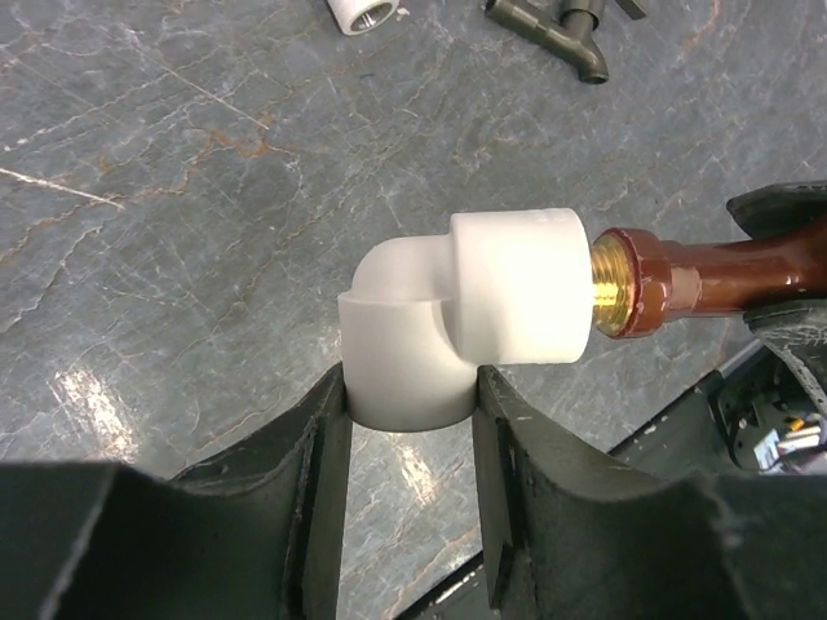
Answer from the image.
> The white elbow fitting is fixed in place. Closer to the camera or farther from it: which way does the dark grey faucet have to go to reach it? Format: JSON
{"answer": "closer"}
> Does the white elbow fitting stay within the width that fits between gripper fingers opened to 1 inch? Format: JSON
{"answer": false}
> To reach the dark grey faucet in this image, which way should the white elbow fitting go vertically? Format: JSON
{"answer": "up"}
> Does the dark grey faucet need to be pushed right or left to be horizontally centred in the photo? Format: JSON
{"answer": "left"}
